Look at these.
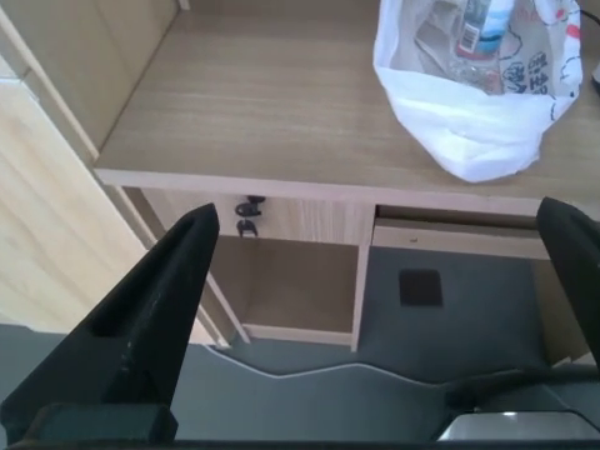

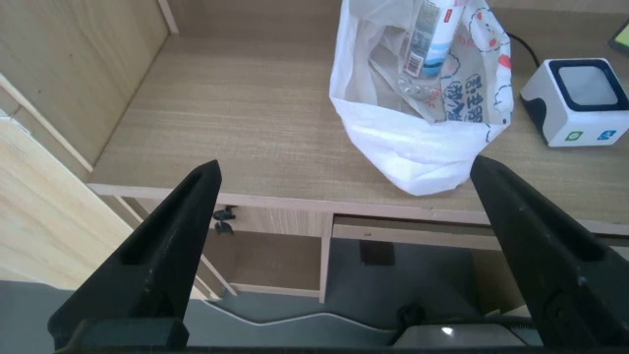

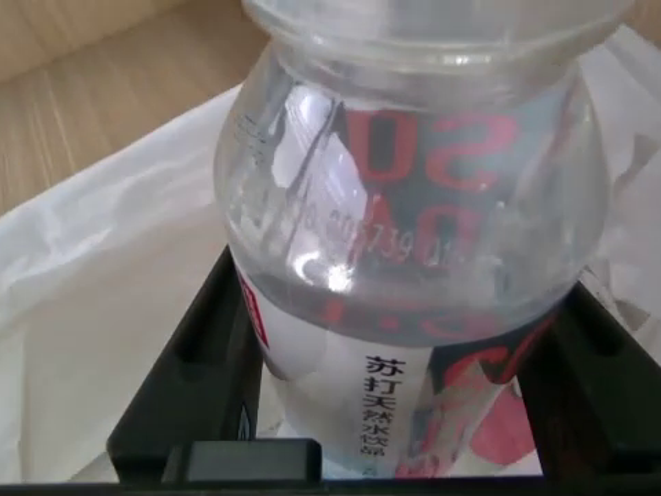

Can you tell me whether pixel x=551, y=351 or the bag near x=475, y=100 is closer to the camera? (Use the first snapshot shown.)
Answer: bag near x=475, y=100
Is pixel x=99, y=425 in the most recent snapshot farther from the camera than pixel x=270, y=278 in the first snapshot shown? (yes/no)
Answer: no
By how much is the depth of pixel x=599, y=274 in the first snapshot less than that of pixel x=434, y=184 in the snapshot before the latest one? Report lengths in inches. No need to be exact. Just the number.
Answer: 11
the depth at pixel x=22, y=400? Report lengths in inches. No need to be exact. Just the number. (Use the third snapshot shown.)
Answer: 8
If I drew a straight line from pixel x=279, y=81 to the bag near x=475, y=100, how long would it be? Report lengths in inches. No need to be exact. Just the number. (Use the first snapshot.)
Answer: 10
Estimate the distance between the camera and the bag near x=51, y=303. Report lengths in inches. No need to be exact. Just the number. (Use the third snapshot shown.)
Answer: 8
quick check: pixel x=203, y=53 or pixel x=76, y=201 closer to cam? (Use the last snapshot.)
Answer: pixel x=76, y=201
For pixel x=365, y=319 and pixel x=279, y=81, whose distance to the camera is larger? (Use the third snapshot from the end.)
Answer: pixel x=365, y=319
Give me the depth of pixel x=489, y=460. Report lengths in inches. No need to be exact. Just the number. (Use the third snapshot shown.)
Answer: 7
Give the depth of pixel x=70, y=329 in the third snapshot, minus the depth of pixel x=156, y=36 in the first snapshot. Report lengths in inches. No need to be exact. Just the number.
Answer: -15
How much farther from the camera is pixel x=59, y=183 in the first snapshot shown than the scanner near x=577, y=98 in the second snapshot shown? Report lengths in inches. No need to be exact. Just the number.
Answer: 4
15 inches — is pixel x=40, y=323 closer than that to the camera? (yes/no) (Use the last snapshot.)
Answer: yes
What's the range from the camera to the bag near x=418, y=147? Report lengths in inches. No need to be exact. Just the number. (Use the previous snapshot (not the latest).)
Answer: 14
